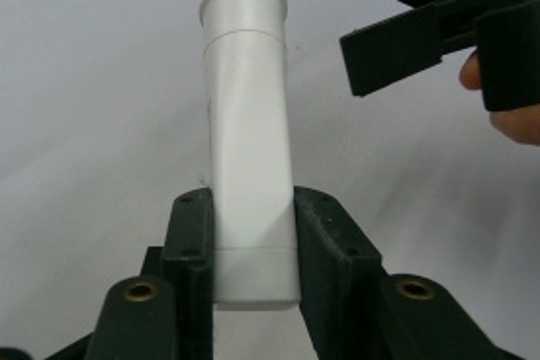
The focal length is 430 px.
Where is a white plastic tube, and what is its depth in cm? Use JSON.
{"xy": [249, 145], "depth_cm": 9.4}
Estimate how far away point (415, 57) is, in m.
0.17
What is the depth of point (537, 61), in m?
0.10
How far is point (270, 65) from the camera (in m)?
0.10
